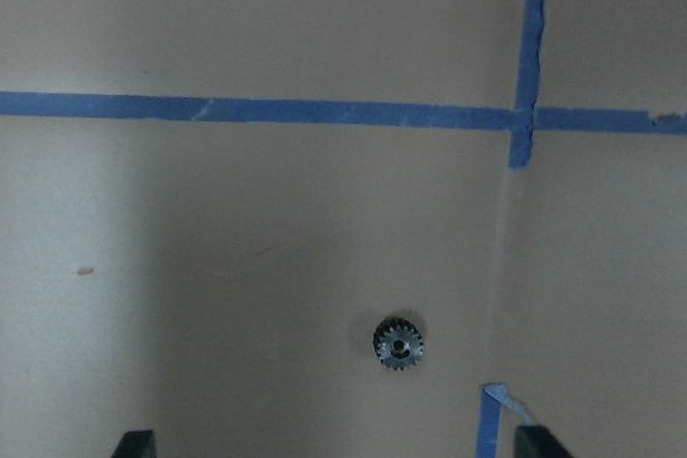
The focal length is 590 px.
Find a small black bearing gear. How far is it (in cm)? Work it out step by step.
Position in the image: (396, 340)
Edges: (386, 319), (409, 366)
Size in pixels = √((409 − 386)² + (366 − 319)²) = 52 px
True size ≈ 2.4 cm
Distance = focal length × true size ÷ size in pixels = 590 × 2.4 ÷ 52 = 27.2 cm
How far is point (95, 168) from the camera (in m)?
0.26
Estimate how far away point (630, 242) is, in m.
0.27
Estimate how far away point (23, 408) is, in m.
0.28
